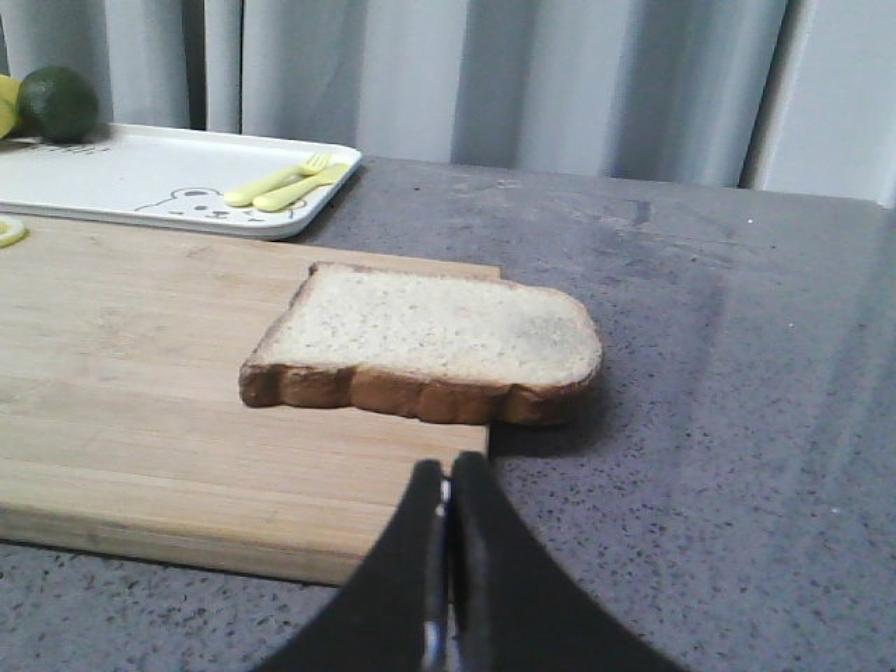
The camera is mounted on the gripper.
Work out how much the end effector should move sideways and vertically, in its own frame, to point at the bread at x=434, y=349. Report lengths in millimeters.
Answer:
The gripper should go 8 mm left and 37 mm down.
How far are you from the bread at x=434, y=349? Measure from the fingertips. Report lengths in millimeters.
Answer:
161 mm in a straight line.
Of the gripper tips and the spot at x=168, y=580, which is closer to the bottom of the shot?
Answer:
The spot at x=168, y=580 is closer to the bottom edge than the gripper tips.
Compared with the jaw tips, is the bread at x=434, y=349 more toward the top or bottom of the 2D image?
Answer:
The bread at x=434, y=349 is closer to the top edge than the jaw tips.
